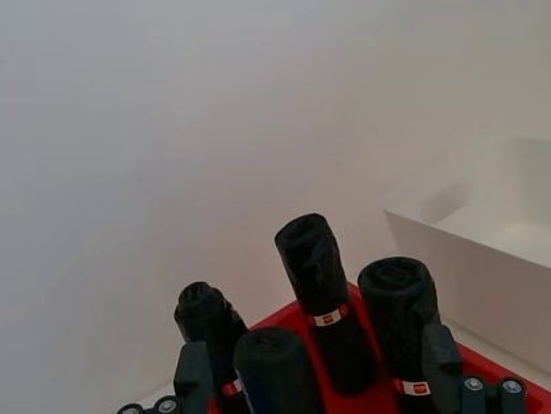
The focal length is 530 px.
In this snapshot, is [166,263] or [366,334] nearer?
[366,334]

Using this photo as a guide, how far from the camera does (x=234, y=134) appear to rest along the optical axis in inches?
20.70

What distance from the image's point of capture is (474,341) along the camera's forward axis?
0.471 m

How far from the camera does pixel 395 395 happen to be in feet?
1.121

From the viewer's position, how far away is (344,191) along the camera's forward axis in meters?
0.602

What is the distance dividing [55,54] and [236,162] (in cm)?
19.2

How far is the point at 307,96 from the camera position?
55.3cm

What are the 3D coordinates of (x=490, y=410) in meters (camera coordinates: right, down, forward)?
(0.063, 0.060, 0.155)

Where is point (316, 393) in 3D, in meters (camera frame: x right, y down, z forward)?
(0.023, 0.102, 0.295)

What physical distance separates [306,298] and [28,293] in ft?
0.813

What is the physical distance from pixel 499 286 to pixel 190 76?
32.7 cm

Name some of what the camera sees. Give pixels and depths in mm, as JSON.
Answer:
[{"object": "white box", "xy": [504, 289], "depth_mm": 403}]

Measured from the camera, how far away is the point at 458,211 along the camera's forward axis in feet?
1.895

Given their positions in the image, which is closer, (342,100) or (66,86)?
(66,86)

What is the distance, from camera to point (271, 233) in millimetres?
572

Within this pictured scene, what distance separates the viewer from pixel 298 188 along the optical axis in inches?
22.58

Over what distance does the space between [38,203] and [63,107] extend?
85 mm

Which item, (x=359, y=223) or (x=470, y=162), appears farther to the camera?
(x=359, y=223)
